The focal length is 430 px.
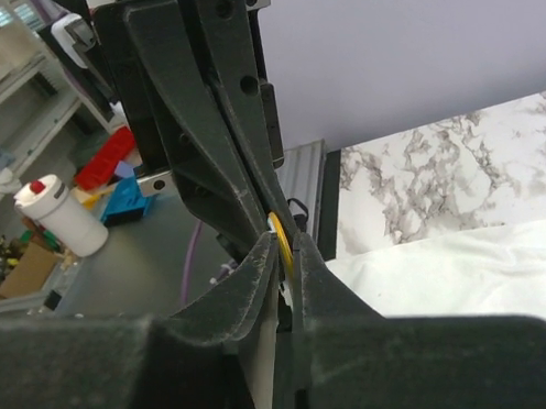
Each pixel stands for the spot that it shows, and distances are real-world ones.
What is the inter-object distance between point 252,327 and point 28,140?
8.959ft

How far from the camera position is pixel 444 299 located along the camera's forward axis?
0.48 meters

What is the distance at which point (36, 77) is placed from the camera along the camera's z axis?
2872 mm

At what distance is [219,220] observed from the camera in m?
0.21

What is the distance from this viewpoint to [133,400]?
32 millimetres

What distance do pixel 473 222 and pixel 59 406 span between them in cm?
56.9

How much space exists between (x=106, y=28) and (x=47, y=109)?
2.91m

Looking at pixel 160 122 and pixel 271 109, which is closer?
pixel 160 122

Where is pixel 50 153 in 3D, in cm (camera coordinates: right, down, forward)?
(-137.0, -31.8, 274.0)

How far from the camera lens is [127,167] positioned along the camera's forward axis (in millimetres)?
2221

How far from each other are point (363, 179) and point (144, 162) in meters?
0.51

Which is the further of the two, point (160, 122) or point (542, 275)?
point (542, 275)

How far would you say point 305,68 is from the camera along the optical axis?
0.71 metres

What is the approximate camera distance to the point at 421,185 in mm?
620

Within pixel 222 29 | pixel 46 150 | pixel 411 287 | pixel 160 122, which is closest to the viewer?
pixel 222 29

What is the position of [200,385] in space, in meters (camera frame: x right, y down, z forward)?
(-0.007, 0.019, 0.046)

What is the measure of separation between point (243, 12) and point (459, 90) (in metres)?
0.62

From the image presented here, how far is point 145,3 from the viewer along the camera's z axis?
169 millimetres

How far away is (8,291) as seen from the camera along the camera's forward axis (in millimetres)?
1946

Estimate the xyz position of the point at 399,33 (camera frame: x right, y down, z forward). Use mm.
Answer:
(195, -264, 643)

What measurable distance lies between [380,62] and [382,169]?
17.6 cm

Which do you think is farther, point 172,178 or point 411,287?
point 411,287

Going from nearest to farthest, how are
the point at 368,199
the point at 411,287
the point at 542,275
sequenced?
the point at 542,275, the point at 411,287, the point at 368,199
